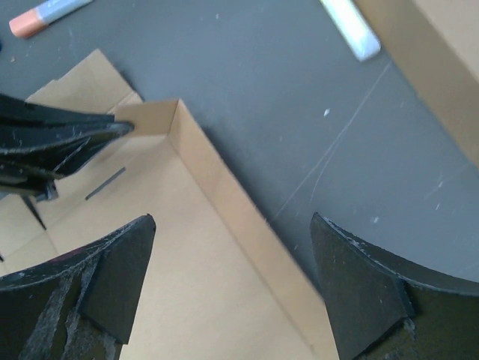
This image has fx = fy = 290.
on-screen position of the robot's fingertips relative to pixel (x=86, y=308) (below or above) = above
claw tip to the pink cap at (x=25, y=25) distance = 41.5 centimeters
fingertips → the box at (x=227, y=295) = 16.4 centimeters
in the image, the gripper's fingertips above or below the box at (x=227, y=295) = above
